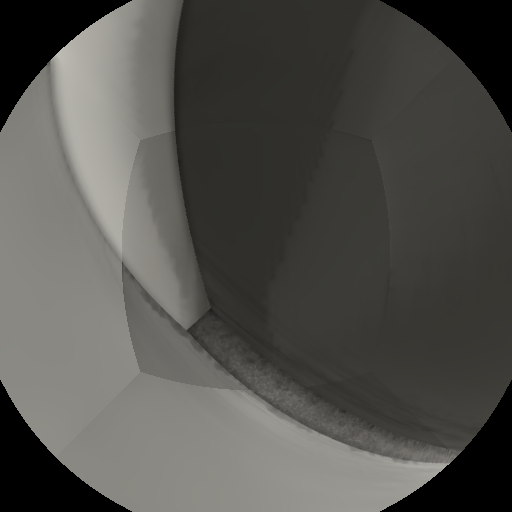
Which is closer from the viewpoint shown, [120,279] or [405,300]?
[405,300]

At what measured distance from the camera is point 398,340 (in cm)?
13.6

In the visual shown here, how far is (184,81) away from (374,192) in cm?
24.1

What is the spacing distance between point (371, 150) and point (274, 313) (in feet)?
0.971

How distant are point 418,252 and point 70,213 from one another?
263 millimetres

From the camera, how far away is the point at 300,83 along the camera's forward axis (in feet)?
0.236

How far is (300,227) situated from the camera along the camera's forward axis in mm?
157

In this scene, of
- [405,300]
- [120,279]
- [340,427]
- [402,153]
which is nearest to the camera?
[402,153]

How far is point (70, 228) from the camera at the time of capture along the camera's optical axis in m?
0.064

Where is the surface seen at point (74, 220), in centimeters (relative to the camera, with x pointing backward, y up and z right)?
(-7.7, 2.8, -14.1)

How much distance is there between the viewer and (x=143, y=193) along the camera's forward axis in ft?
0.708

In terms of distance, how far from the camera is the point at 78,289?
46mm

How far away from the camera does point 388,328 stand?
140 millimetres

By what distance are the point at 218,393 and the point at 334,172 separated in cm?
23.0

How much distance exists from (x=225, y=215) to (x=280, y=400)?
757mm

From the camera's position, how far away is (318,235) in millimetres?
148

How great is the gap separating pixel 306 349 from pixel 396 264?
0.288 metres

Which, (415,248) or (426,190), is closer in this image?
(426,190)

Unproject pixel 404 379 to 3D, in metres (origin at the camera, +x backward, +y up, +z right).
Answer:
(-0.152, -0.205, 0.247)

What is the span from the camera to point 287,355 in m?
0.435

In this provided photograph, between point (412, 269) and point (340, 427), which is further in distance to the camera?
point (340, 427)

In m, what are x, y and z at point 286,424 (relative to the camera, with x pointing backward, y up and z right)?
(-0.228, -0.349, 0.063)

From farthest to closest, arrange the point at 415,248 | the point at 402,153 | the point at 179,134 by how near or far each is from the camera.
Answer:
1. the point at 179,134
2. the point at 415,248
3. the point at 402,153
